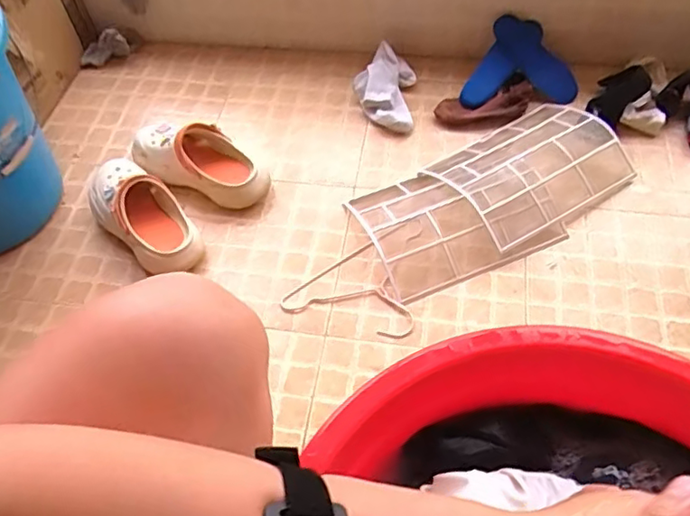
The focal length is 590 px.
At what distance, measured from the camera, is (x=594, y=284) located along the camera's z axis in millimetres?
949

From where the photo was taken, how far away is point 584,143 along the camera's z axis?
1.038 m

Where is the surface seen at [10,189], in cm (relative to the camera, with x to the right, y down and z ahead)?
(-53.6, -10.9, 95.2)

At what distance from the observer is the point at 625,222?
3.302 ft

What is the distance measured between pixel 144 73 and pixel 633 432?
1.188 metres

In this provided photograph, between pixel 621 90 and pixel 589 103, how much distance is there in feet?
0.192

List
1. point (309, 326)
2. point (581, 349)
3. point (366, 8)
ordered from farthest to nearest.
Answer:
point (366, 8), point (309, 326), point (581, 349)

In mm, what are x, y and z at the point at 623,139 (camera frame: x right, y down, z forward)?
(516, -220, 1102)

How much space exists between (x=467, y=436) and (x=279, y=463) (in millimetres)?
222

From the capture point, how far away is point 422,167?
3.563 feet

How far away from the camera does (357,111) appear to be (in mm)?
1195

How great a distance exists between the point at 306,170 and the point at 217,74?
0.355 meters

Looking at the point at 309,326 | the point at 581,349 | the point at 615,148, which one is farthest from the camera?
the point at 615,148

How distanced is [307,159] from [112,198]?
1.170 feet

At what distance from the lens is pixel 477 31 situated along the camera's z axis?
119.9 centimetres

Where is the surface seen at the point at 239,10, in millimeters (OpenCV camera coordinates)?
(-218, -513, 1230)

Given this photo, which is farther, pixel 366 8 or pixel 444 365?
pixel 366 8

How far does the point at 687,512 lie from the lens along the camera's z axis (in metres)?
0.275

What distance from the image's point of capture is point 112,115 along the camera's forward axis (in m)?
1.235

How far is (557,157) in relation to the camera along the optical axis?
1.028 m

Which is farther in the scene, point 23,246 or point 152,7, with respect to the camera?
point 152,7

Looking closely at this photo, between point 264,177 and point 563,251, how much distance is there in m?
0.529

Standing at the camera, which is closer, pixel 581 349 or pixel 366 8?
pixel 581 349
